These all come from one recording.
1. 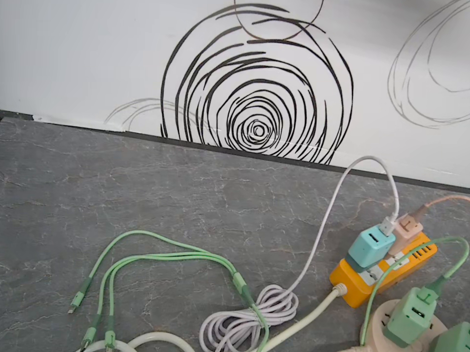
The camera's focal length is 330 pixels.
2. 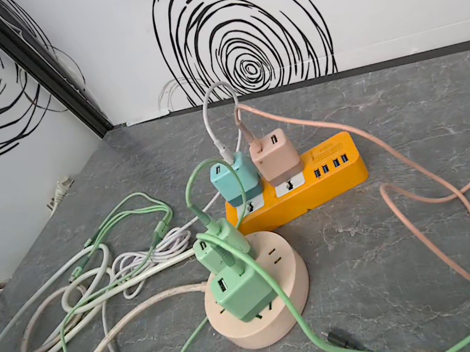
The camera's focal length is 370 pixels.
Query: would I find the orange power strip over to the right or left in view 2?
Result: right
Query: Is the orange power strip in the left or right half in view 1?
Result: right
